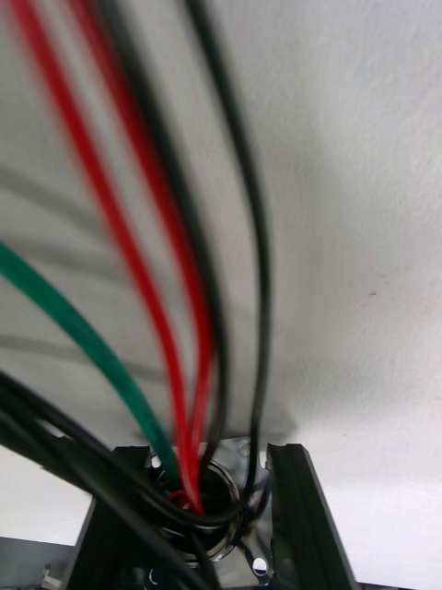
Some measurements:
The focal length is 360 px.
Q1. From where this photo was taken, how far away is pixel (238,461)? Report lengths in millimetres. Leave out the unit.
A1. 96

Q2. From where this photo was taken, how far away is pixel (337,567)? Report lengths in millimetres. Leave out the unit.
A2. 62

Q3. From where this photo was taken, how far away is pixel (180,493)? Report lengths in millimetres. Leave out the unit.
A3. 92

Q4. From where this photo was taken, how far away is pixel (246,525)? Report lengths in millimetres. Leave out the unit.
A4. 92

